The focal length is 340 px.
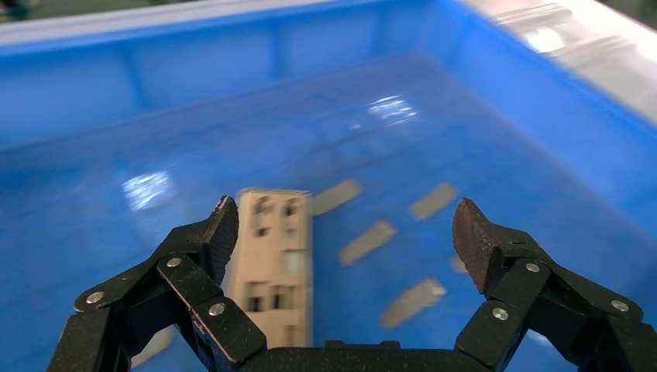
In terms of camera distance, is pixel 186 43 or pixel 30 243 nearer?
pixel 30 243

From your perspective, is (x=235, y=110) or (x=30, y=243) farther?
(x=235, y=110)

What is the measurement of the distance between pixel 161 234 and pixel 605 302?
22.1 centimetres

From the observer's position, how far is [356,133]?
293mm

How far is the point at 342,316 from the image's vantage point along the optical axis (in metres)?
0.20

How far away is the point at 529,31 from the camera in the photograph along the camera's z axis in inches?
19.41

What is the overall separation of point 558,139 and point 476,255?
0.759ft

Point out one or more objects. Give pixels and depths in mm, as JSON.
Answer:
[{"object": "plate", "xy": [275, 256], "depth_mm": 194}]

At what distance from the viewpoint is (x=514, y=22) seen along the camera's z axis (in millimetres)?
508

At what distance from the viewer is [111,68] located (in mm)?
240

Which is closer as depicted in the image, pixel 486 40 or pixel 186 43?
pixel 186 43

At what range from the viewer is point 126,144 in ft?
0.84

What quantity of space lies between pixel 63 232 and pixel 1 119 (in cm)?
9.8

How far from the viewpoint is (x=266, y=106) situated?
0.981 feet

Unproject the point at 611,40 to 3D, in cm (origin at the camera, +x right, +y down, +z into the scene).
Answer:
(42.2, -22.4, 50.0)

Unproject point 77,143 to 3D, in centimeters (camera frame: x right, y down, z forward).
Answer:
(-18.8, -3.5, 25.0)

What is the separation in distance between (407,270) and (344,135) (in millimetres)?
128

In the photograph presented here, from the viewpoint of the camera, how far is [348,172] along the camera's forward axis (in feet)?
0.87
